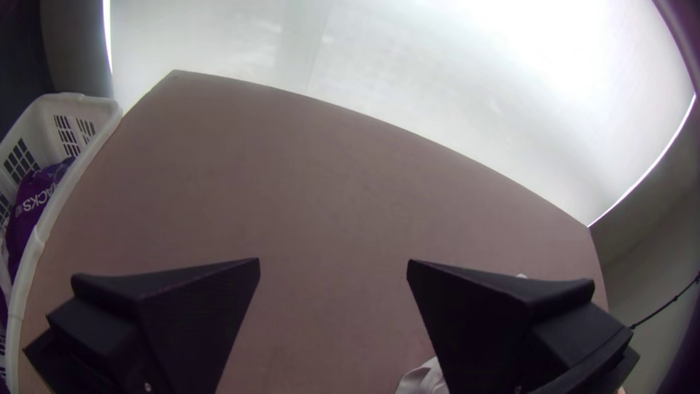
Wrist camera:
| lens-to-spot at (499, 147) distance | 51.0cm |
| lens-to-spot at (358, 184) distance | 30.2cm |
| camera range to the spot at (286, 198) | 26.3cm |
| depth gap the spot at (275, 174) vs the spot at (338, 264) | 4.0cm |
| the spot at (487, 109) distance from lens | 44.3cm |
